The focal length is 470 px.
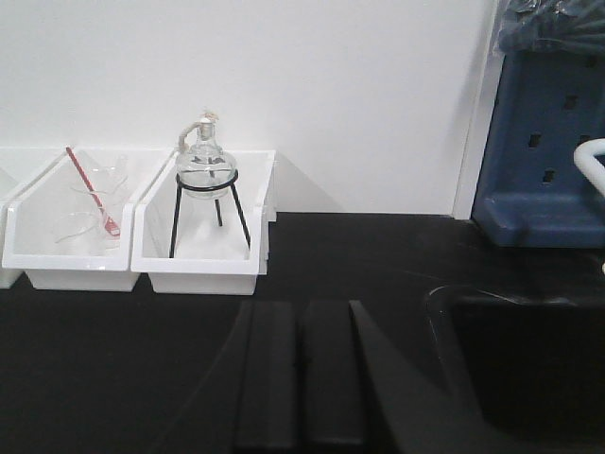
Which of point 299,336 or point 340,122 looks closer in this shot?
point 299,336

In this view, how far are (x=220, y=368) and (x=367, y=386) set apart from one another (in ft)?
0.089

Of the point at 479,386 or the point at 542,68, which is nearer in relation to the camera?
the point at 479,386

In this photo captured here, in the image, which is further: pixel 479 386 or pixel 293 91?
pixel 293 91

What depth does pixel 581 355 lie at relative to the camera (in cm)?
53.1

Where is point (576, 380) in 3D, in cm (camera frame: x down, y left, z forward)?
(17.9, -29.2, 50.2)

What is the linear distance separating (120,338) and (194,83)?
1.201ft

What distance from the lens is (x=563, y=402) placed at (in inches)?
18.86

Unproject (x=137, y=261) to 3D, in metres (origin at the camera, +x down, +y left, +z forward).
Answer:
(0.059, 0.198, 0.566)

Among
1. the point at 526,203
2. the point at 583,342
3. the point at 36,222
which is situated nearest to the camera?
the point at 583,342

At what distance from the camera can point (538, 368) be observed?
514 mm

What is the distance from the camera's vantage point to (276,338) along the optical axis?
96 millimetres

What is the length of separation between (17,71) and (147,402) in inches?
20.43

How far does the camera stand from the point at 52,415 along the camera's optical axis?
1.511 feet

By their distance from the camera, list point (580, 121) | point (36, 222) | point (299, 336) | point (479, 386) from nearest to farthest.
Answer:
point (299, 336)
point (479, 386)
point (36, 222)
point (580, 121)

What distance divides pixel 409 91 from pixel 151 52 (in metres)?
0.372

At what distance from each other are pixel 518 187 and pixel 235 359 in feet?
2.358

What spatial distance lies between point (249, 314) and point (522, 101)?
65.4 centimetres

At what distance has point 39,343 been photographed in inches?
21.25

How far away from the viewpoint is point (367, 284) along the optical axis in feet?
2.061

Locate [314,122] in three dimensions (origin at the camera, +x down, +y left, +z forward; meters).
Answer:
(-0.137, -0.019, 0.709)

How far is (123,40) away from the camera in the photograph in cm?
65.8

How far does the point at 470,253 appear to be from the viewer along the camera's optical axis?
682mm
